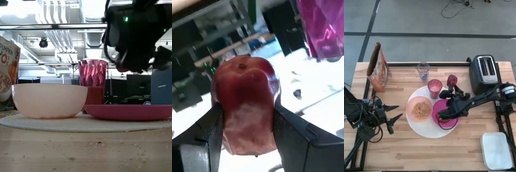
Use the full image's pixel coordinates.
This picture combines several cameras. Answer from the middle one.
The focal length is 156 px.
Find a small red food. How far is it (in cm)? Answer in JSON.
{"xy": [245, 104], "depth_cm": 9.4}
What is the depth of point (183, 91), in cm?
313.9
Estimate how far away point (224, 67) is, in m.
0.100
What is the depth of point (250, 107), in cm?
9.5
